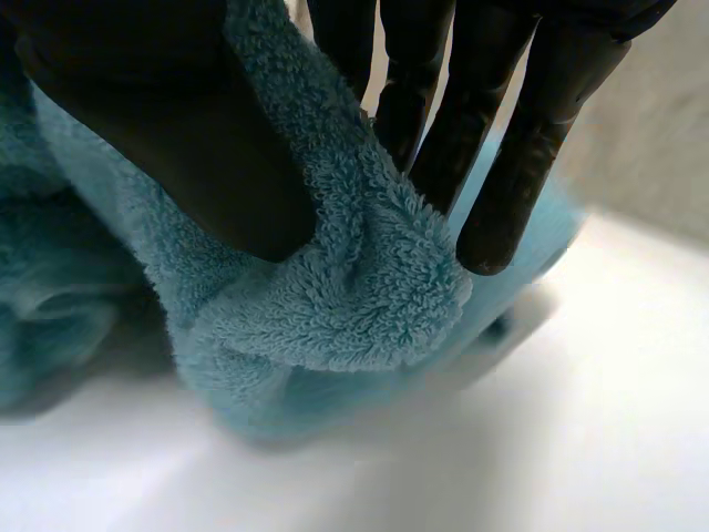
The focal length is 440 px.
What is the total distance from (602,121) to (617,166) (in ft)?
0.200

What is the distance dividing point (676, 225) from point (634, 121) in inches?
5.35

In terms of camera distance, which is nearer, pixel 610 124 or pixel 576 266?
pixel 576 266

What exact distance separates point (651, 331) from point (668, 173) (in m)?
0.311

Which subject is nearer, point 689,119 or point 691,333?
point 691,333

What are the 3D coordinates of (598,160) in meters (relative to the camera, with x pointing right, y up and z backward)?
(0.322, 0.133, -0.562)

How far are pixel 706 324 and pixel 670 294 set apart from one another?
1.74 inches

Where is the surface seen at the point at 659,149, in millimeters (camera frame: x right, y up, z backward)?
(369, 135, -516)

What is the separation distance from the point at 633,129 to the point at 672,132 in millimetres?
41

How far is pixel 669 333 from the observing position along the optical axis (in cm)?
30.8

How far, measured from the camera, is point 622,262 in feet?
1.368

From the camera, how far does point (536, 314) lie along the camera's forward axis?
288mm

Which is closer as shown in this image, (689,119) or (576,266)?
(576,266)

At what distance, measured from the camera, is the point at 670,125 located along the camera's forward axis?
19.85 inches

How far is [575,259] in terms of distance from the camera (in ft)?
1.288

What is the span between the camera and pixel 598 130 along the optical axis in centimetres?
55.4

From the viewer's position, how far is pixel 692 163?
49.8 centimetres

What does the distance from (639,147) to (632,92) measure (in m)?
0.067

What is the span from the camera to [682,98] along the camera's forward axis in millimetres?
492

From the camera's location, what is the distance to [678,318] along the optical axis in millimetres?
331

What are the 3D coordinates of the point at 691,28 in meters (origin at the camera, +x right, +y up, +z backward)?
(0.373, 0.256, -0.474)
